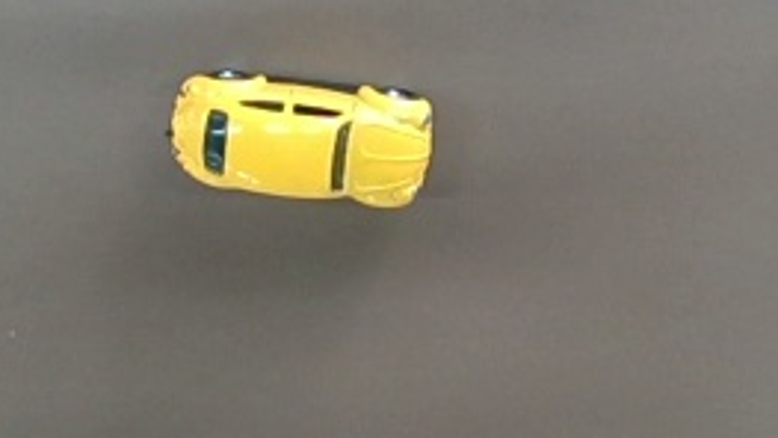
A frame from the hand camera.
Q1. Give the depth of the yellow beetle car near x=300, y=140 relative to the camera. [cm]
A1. 44.8

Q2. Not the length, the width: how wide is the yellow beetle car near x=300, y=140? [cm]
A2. 4.6

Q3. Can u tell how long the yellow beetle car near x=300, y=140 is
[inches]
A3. 4.1

